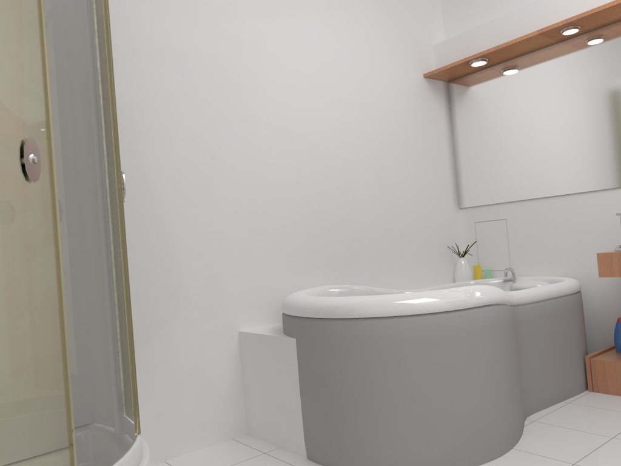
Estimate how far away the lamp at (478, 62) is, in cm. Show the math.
Edges: (469, 63), (488, 61)
Physical size: about 11.9 cm
Size in pixels = sqrt((488 - 469)^2 + (63 - 61)^2) = 19 px
Focal length: about 540 px
Distance from the camera = focal length * physical size / size in pixels = 540 * 11.9 / 19 = 338.2 cm
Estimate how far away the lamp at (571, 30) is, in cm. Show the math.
Edges: (561, 33), (580, 28)
Physical size: about 10.8 cm
Size in pixels = sqrt((580 - 561)^2 + (33 - 28)^2) = 20 px
Distance from the camera = focal length * physical size / size in pixels = 540 * 10.8 / 20 = 291.6 cm
